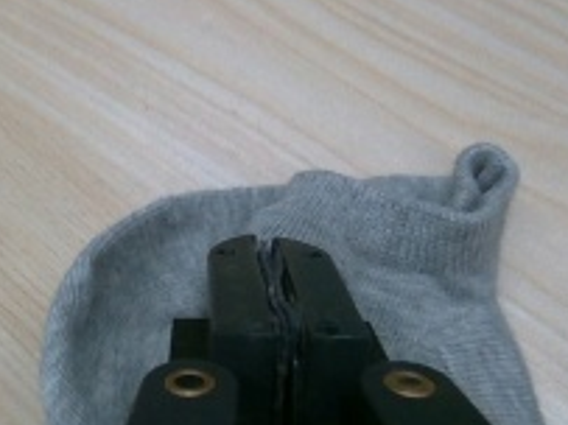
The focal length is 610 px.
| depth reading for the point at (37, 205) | 144 millimeters. |
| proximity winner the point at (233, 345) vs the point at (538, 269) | The point at (233, 345). |
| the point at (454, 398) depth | 69 millimeters. |
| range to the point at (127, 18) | 173 millimeters. |
